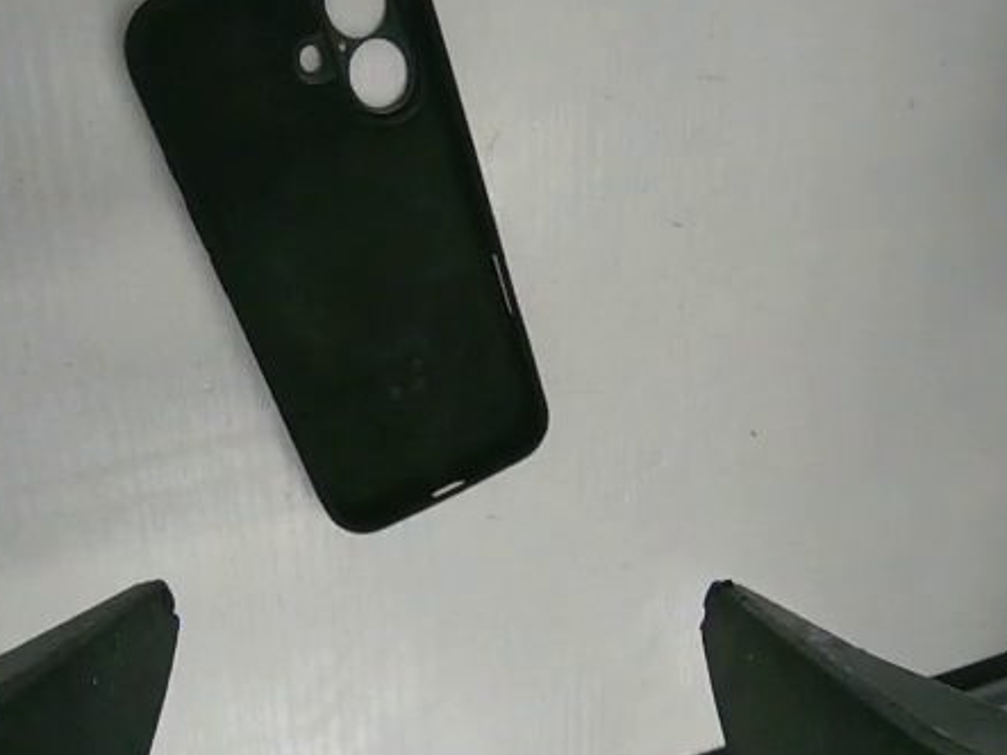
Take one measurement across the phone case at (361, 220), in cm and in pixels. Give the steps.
True span ≈ 7.7 cm
Edges: (220, 281), (477, 171)
Span in the image = √((477 - 220)² + (281 - 171)²) = 280 px
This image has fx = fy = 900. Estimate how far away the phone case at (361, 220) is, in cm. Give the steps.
Distance = focal length × true span / span in the image = 900 × 7.7 / 280 = 24.8 cm
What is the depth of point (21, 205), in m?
0.210
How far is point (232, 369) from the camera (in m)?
0.245
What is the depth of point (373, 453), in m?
0.269
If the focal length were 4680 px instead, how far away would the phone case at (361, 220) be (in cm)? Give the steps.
Distance = focal length × true span / span in the image = 4680 × 7.7 / 280 = 128.7 cm
